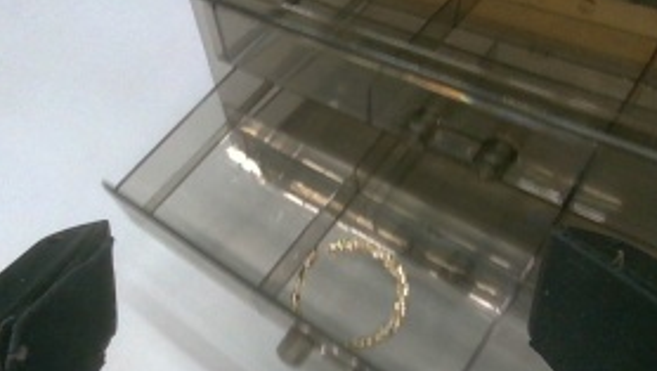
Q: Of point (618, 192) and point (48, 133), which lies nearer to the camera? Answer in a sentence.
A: The nearer one is point (618, 192).
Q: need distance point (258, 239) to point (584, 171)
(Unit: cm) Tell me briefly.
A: Roughly 14.9 cm.
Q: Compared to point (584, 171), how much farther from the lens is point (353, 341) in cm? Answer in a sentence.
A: Point (353, 341) is farther by 6.4 cm.
